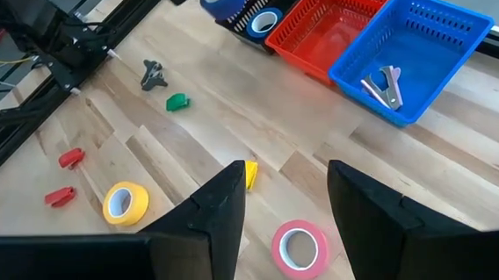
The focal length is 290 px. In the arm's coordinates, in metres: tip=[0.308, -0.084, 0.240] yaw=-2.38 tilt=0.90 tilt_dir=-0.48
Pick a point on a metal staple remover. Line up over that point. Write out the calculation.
Metal staple remover: pixel (388, 95)
Where the gripper would land: (359, 234)
Error right in the image ≈ 0.061 m
Error up in the image ≈ 0.159 m
Image right, in the arm's axes = (cos(yaw), sin(yaw)) = (cos(-2.38), sin(-2.38)) = (-0.724, -0.690)
Image up, in the arm's axes = (-sin(yaw), cos(yaw)) = (0.690, -0.724)
Move = error right · image right + error up · image up = 0.061 · (-0.724, -0.690) + 0.159 · (0.690, -0.724) = (0.066, -0.157) m
Target = tip + move = (0.308, -0.084) + (0.066, -0.157) = (0.374, -0.241) m
Length of the move = √(0.066² + (-0.157)²) = 0.170 m
Lined up before the move (within 0.02 m)? 0.170 ≥ 0.02, so no
